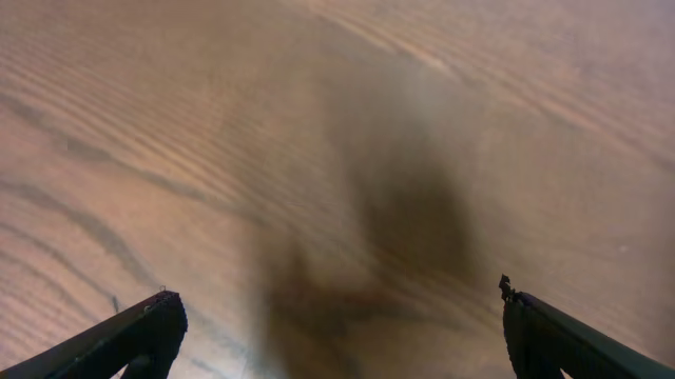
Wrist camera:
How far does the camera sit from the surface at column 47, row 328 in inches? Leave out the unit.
7.5
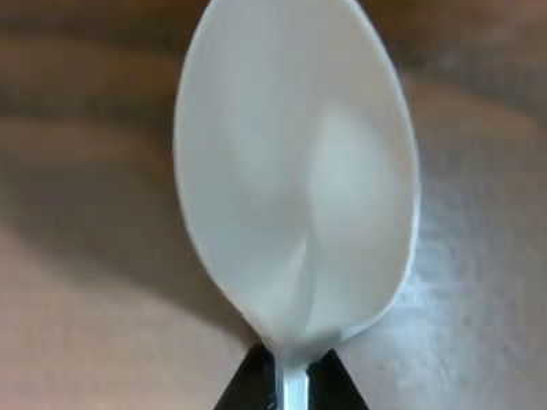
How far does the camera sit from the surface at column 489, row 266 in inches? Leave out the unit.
3.4
